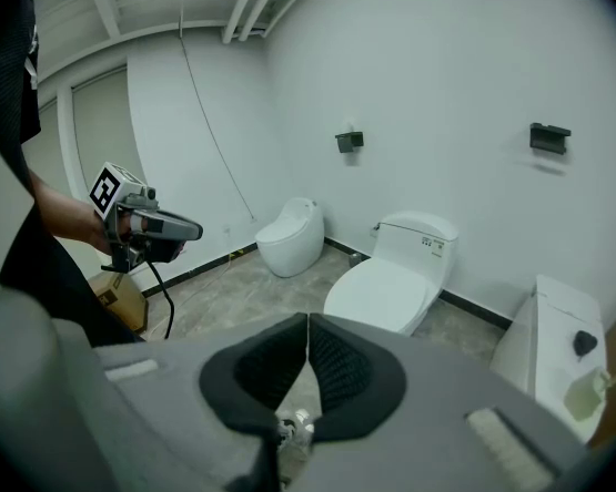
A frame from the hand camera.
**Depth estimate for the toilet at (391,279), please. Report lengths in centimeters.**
69.5 cm.

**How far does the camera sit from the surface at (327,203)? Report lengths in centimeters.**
165.2 cm.

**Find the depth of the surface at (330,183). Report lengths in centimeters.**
149.5 cm.

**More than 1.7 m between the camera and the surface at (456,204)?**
No.

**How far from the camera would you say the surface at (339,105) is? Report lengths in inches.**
40.1 in.

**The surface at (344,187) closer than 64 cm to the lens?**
No.

